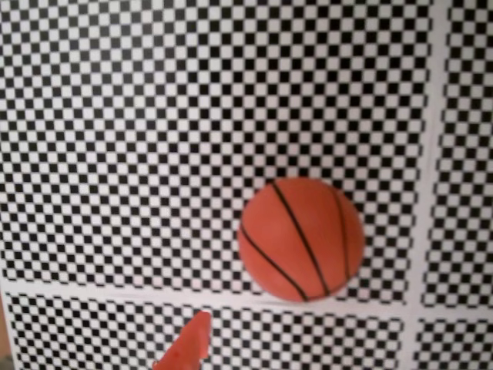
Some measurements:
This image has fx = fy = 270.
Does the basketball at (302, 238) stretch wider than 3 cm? yes
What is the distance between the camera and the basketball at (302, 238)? The basketball at (302, 238) sits about 114 mm away.
